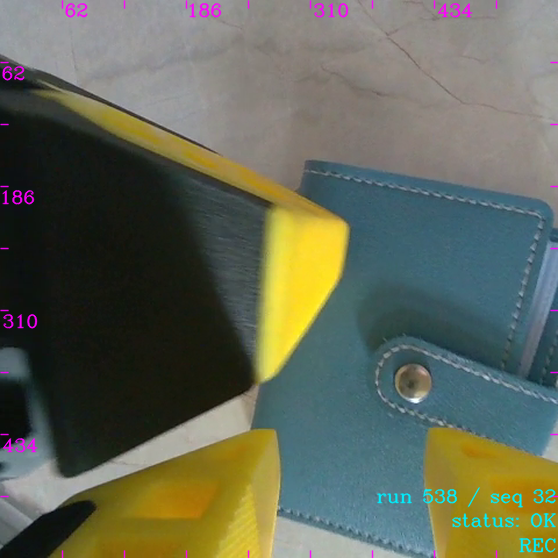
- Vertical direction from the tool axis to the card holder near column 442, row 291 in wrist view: up
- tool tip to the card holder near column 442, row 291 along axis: 4 centimetres
